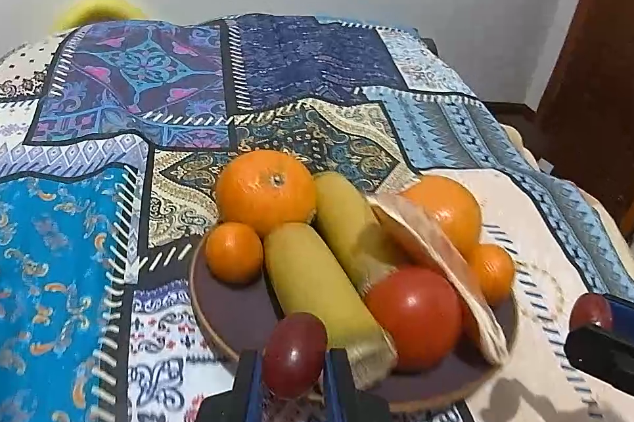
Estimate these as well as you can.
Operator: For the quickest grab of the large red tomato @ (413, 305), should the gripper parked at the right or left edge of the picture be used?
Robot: right
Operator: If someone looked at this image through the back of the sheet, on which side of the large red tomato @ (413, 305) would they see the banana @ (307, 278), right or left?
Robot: right
